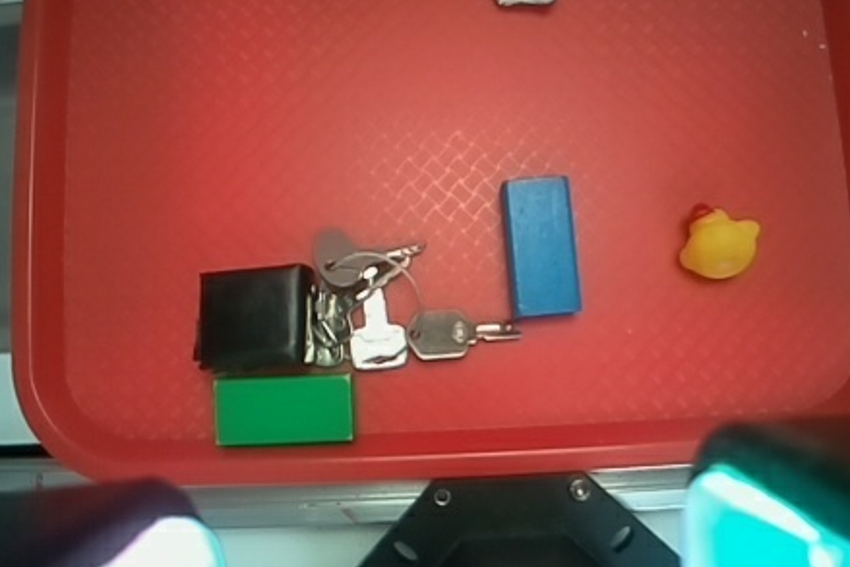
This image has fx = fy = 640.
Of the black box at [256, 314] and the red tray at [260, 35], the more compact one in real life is the black box.
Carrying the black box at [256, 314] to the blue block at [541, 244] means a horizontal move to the right in the frame.
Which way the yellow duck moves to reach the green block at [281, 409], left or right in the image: left.
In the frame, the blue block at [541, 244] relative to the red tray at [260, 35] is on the right.
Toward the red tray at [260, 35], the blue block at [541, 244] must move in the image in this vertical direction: up.
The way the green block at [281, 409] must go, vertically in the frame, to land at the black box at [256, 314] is up.
